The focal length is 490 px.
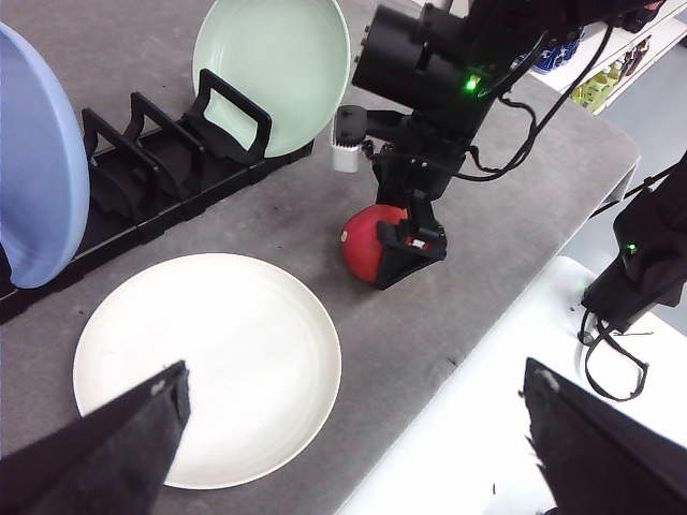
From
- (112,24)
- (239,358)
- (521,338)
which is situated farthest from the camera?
(112,24)

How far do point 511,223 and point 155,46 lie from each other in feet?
1.778

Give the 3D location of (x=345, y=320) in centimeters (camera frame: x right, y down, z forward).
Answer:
(-1.2, 6.2, 47.4)

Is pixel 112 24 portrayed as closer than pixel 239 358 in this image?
No

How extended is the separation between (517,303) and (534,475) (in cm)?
18.5

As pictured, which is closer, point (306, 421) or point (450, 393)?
point (306, 421)

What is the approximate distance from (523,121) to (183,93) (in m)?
0.524

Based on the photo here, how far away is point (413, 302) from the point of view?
0.509 m

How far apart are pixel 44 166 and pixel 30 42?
377 mm

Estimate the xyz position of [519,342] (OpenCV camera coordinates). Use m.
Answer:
(0.168, 0.090, 0.507)

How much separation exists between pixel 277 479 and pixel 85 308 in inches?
8.55

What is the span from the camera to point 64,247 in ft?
1.149

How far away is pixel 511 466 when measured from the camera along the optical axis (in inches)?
16.53

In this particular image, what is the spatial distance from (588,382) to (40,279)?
506 mm

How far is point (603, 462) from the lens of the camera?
0.290 feet

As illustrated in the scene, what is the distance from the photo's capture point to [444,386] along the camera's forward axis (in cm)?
45.4

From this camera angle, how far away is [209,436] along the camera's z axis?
372 millimetres

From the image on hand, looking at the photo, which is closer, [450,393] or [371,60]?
[371,60]

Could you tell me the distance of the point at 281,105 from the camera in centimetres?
56.3

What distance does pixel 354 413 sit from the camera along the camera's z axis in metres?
0.417

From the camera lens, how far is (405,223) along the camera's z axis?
42.8cm

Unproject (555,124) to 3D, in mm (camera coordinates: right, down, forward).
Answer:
(332, -220, 820)

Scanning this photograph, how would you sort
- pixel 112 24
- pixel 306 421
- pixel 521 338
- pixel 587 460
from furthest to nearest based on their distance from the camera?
pixel 112 24 → pixel 521 338 → pixel 306 421 → pixel 587 460
